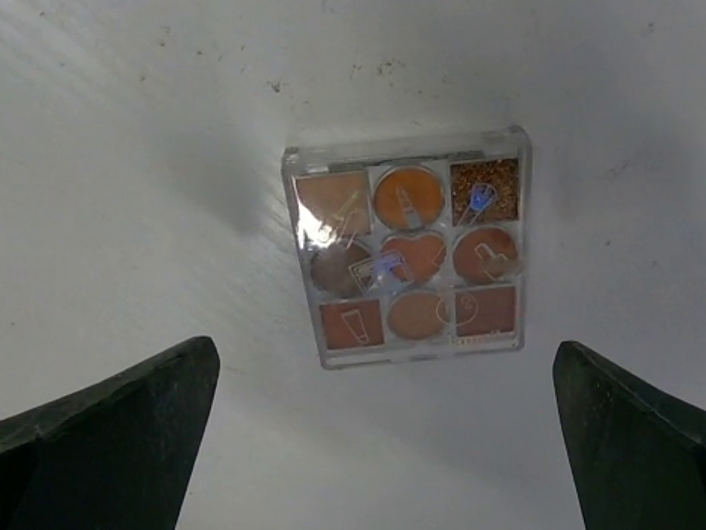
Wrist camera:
### Report the depth value at the spot at pixel (495, 163). I need it in millimetres. A rough figure will do.
156

### Report the depth value at the tabletop at (91, 85). I need it in millimetres. A rough figure will do.
152

### Report the depth value at the nine-pan palette at (408, 254). I need it in millimetres. A rough figure will do.
173

### Report the depth value at the spot at pixel (6, 290). I need it in millimetres. A rough figure will do.
187

### Report the depth value at the spot at pixel (204, 503). I need it in millimetres. A rough figure will do.
243

### Report the depth value at the spot at pixel (239, 263). I need it in millimetres. A rough figure will do.
180

